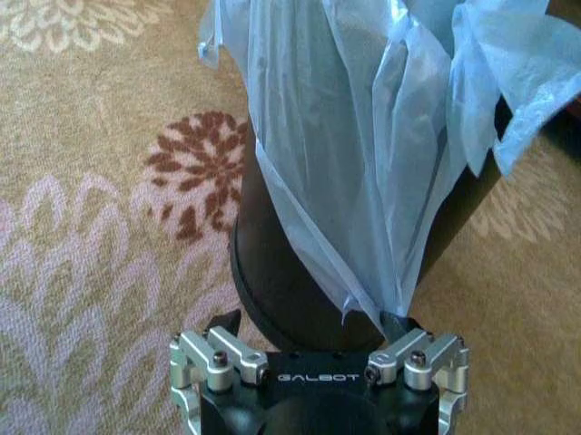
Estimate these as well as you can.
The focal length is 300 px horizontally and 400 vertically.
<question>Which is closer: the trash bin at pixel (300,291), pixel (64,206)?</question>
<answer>trash bin at pixel (300,291)</answer>
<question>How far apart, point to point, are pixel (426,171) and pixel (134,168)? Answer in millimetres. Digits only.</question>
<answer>378</answer>
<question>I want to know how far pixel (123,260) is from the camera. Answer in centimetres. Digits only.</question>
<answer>33.0</answer>
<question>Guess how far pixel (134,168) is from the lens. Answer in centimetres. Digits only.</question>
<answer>39.9</answer>
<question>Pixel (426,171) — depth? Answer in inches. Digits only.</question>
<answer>6.0</answer>
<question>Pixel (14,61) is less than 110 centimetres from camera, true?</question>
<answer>yes</answer>
